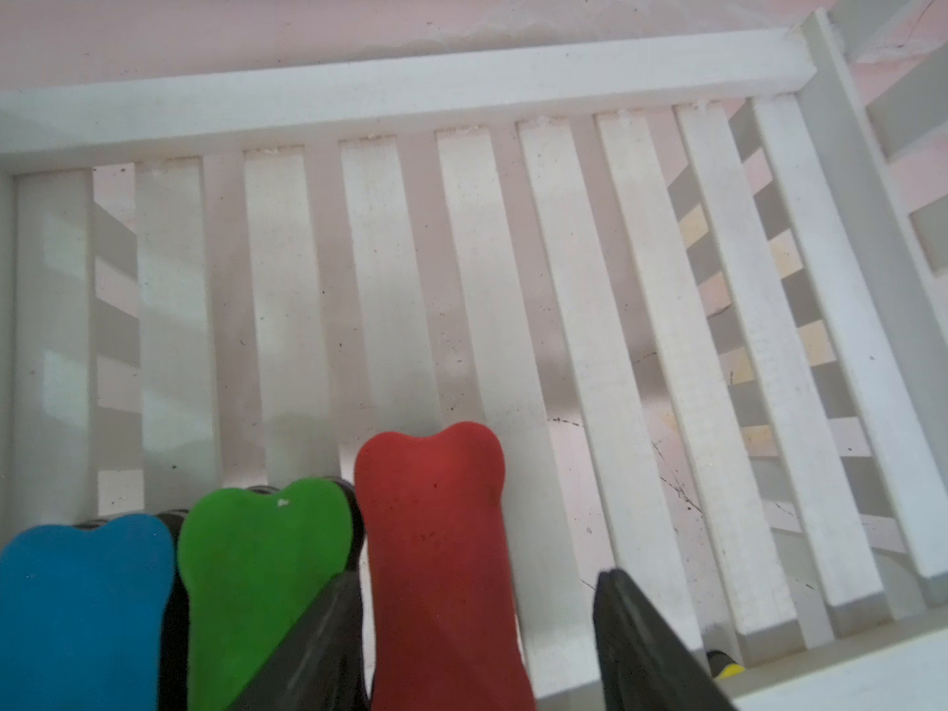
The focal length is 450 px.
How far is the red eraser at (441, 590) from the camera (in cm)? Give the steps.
True size ≈ 3.2 cm
Opposite edges: (372, 594), (511, 586)
Apparent size = √((511 - 372)² + (594 - 586)²) = 139 px
Depth = focal length · true size / apparent size = 450 · 3.2 / 139 = 10.4 cm
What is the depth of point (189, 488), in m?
0.120
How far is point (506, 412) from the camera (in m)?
0.134
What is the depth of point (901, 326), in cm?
15.0
